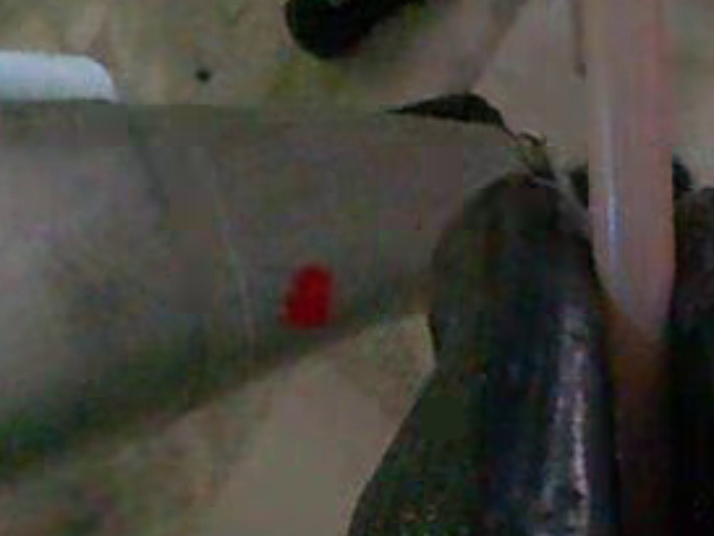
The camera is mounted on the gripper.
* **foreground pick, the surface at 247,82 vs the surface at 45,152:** the surface at 45,152
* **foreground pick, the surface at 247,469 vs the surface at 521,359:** the surface at 521,359
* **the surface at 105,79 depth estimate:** 0.85 m
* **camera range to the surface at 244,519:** 0.87 m
